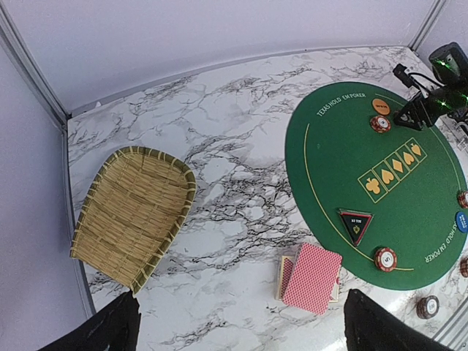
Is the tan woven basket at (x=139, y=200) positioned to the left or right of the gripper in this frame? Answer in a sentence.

I'd say left.

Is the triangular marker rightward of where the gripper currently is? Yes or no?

yes

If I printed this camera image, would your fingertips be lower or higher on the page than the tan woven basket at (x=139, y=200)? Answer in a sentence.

The fingertips are lower in the camera image.

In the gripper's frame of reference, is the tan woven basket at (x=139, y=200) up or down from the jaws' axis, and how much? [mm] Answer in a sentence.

You'd move 97 millimetres down.

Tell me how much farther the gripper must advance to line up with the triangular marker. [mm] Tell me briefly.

Still 251 millimetres.

